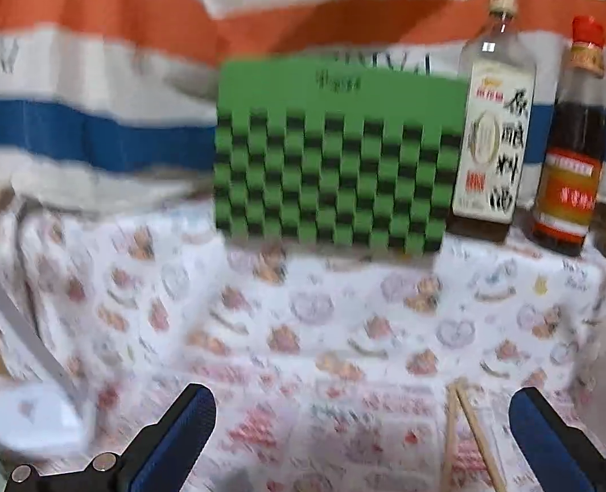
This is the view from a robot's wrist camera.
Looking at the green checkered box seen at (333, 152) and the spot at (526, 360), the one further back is the spot at (526, 360).
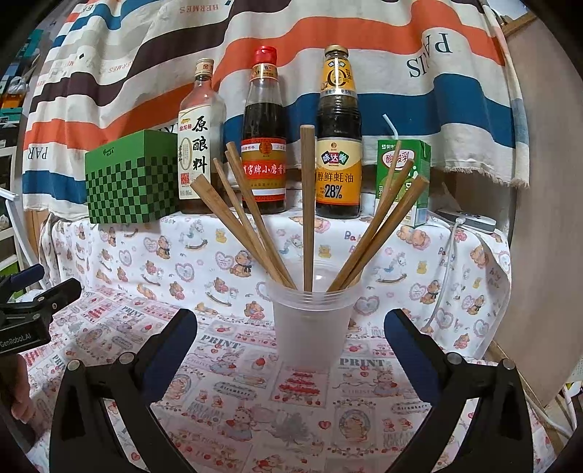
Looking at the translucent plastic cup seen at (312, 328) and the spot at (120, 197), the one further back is the spot at (120, 197).
